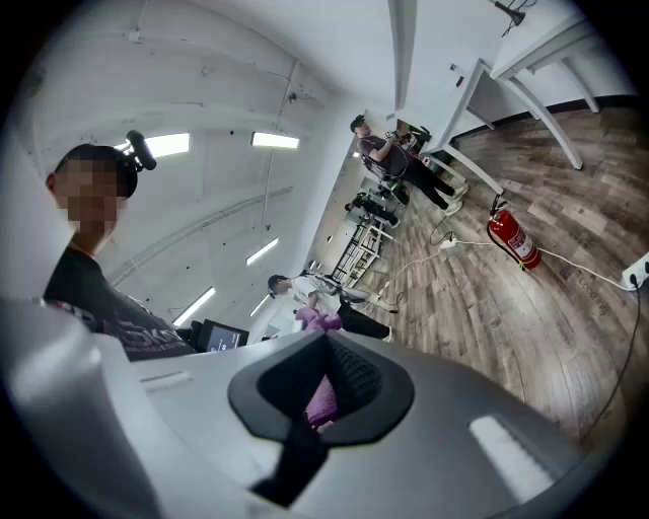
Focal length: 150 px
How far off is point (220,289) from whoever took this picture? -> About 4.00 meters
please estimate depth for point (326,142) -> About 3.47 meters
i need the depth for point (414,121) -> About 2.44 meters
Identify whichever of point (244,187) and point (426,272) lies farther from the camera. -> Point (244,187)
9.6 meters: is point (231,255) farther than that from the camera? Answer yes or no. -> No
